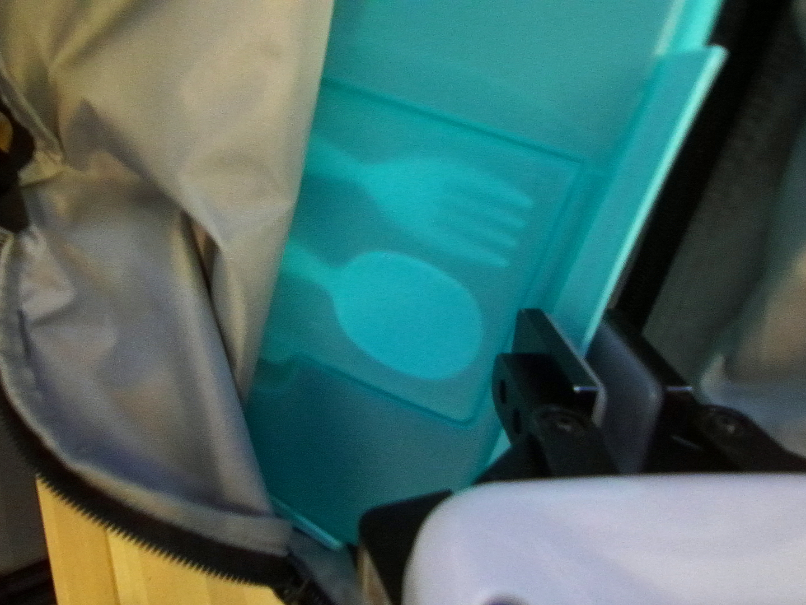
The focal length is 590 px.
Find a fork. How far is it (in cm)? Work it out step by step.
Position in the image: (451, 204)
Edges: (399, 225), (429, 157)
Size in pixels = sqrt((429 - 399)^2 + (225 - 157)^2) = 74 px
True size ≈ 2.2 cm
Distance = focal length * true size / size in pixels = 590 * 2.2 / 74 = 17.5 cm
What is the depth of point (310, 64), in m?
0.178
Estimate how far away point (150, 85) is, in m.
0.185
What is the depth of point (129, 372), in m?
0.190
